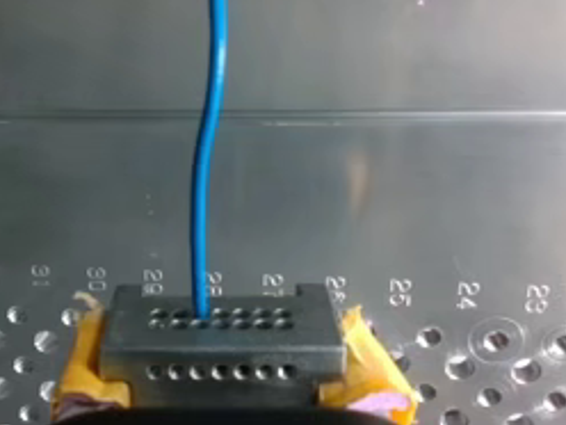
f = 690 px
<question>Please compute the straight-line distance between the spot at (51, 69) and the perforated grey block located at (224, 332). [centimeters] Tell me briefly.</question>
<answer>roughly 12.8 centimetres</answer>
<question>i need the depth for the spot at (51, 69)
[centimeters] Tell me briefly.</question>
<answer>About 20.7 centimetres.</answer>
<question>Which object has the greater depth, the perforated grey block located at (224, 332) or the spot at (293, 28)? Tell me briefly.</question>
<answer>Farther: the spot at (293, 28)</answer>
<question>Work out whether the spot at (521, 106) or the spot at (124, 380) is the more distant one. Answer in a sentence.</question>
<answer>That would be the spot at (521, 106).</answer>
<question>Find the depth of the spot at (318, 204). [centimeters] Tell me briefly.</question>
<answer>About 21.4 centimetres from the camera.</answer>
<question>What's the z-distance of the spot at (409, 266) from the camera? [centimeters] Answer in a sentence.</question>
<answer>The depth is 21.8 centimetres.</answer>
